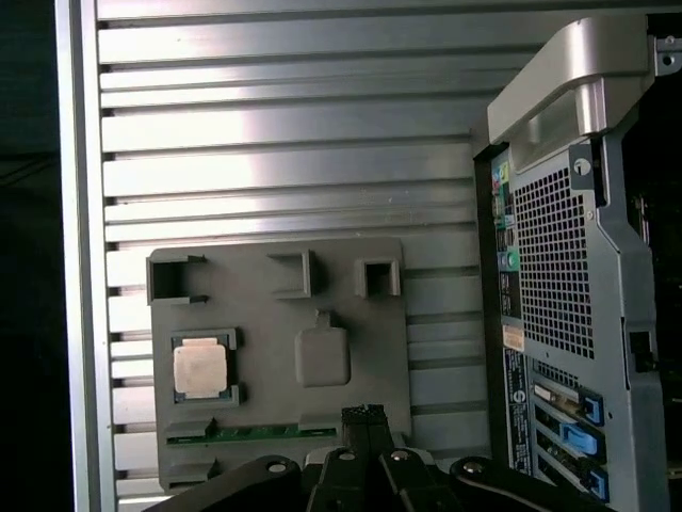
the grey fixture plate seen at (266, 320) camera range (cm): 36.4
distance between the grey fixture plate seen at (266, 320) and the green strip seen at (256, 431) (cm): 9.2
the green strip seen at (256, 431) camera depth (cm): 35.0
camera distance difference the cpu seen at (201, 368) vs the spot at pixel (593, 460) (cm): 11.1
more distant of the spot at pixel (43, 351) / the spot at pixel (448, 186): spot at pixel (43, 351)
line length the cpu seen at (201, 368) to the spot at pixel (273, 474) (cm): 26.6
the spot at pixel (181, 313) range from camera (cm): 36.3
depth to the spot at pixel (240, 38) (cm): 37.8
